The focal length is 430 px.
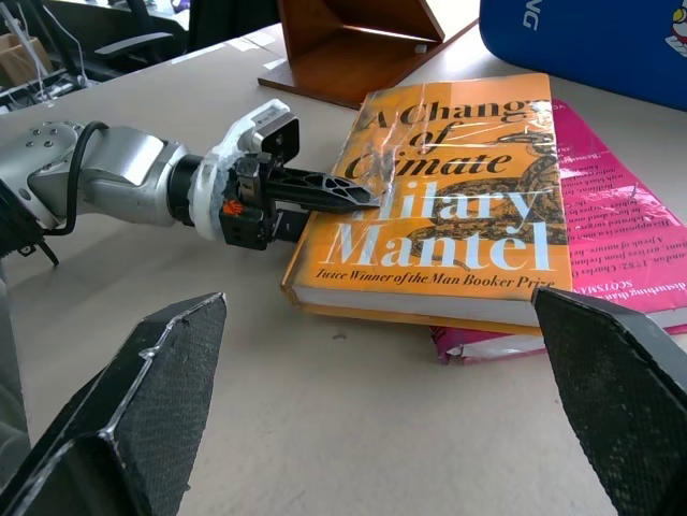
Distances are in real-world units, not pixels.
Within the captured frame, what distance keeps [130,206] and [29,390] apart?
13.4 centimetres

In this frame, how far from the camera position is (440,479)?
8.12 inches

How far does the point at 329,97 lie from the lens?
1.526 ft

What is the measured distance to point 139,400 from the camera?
62 millimetres

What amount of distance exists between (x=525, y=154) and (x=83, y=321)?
328 millimetres

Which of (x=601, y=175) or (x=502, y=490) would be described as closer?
(x=502, y=490)

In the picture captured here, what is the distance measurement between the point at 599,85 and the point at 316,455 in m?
0.43

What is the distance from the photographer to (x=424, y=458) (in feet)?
0.70

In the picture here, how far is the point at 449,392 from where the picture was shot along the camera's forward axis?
235 millimetres

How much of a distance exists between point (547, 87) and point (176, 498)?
350mm

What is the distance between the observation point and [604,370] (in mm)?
73

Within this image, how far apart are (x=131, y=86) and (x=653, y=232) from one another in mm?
624

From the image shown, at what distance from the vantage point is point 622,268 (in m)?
0.24

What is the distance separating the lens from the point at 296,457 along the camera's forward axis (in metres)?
0.22

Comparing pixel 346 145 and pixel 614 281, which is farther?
pixel 346 145

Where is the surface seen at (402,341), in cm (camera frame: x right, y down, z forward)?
(3.9, 5.0, 26.0)

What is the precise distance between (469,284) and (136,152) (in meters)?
0.23

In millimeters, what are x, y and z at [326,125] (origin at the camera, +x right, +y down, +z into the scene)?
(-13, -140, 438)

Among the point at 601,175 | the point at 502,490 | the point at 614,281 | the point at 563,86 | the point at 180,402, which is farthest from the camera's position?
the point at 563,86

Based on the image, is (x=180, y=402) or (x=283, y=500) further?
(x=283, y=500)

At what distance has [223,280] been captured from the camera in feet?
1.02

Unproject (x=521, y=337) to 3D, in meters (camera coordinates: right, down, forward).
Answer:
(0.101, 0.042, 0.234)

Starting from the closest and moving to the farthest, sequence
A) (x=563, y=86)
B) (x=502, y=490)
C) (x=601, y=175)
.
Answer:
(x=502, y=490) → (x=601, y=175) → (x=563, y=86)
